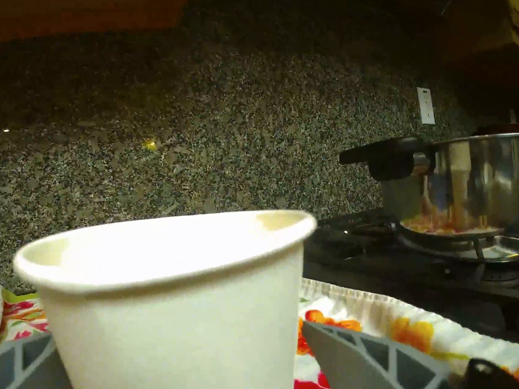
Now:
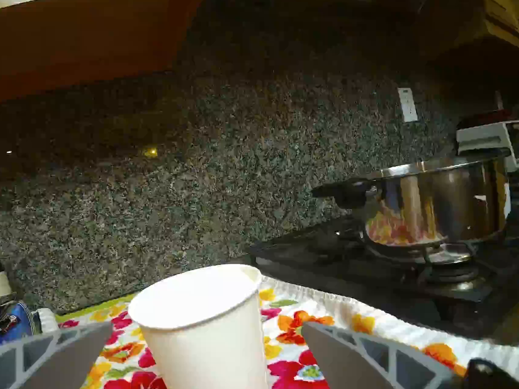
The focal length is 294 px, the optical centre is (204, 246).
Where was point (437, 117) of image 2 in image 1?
[454, 124]
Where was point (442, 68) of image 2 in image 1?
[461, 75]
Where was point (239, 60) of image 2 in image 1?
[253, 30]
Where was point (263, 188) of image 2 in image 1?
[267, 174]
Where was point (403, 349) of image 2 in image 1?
on the gripper
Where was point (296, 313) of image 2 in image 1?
[308, 314]
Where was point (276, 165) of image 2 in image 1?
[283, 150]
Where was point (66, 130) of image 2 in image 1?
[48, 82]
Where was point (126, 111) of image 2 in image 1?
[119, 67]
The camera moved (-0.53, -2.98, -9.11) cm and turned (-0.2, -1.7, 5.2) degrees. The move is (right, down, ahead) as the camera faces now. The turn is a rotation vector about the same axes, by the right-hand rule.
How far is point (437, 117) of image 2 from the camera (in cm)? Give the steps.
In image 1: (454, 124)
Lens distortion: too large to triangulate
Estimated depth ≈ 91.7 cm
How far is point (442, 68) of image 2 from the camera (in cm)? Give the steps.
In image 1: (461, 75)
Lens distortion: too large to triangulate
Estimated depth ≈ 91.6 cm
